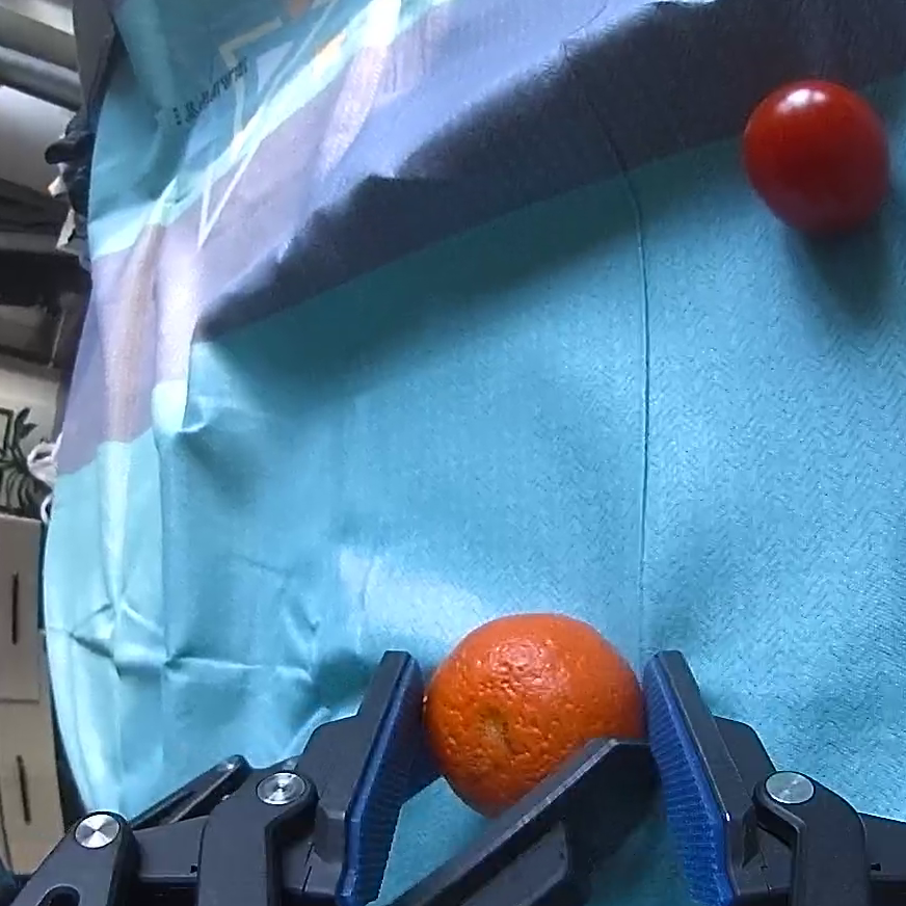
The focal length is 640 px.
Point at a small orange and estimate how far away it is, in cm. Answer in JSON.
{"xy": [523, 705], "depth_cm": 10.4}
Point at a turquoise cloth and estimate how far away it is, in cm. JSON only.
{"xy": [742, 517], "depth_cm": 12.0}
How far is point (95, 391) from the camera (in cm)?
39.7
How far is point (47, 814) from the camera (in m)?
1.388
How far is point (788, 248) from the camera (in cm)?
12.1
